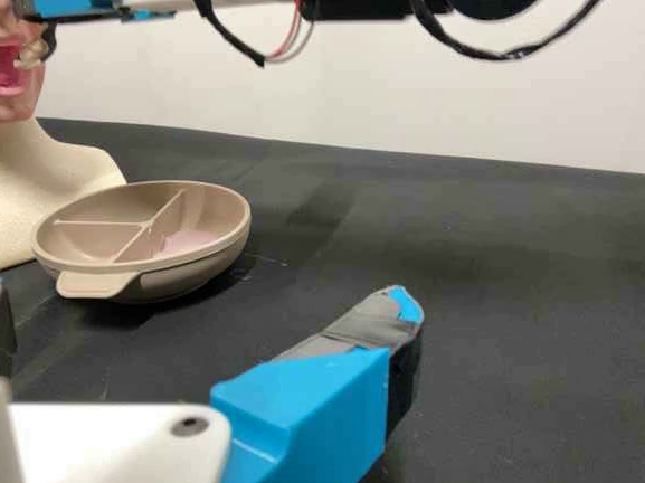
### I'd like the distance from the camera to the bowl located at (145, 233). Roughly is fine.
Depth: 44 cm.

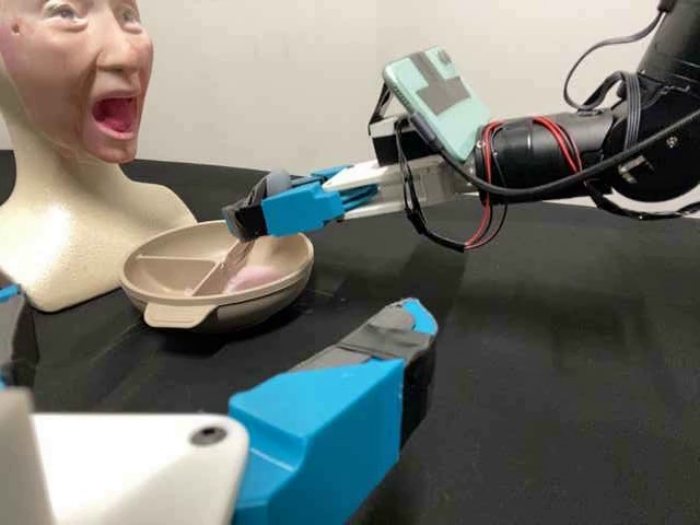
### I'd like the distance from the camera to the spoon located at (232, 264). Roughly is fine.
Depth: 49 cm.

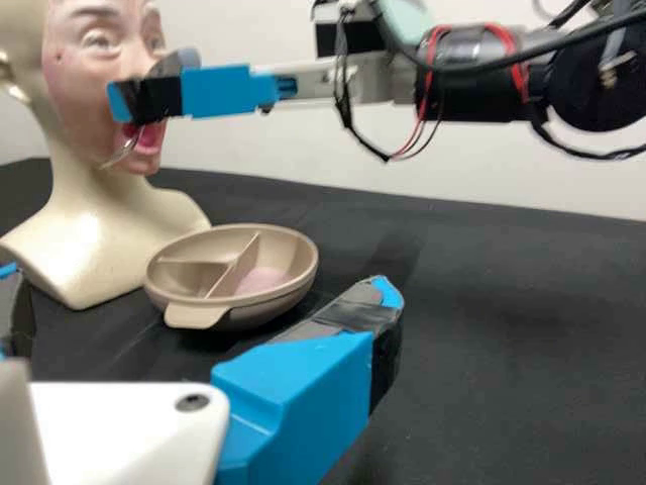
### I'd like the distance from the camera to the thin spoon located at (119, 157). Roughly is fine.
Depth: 45 cm.

